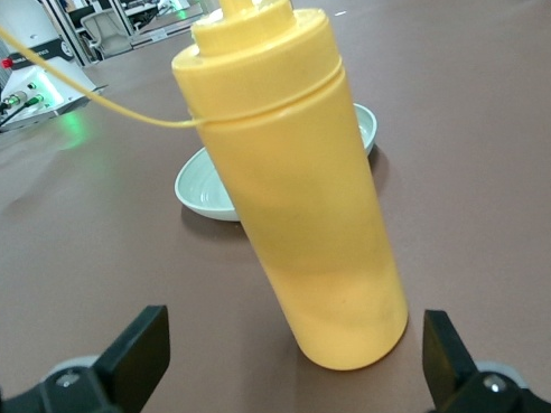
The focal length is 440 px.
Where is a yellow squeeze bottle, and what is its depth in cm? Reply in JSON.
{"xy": [262, 75], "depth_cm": 14.1}
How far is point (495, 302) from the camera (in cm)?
22.7
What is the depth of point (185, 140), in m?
0.589
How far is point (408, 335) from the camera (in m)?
0.226
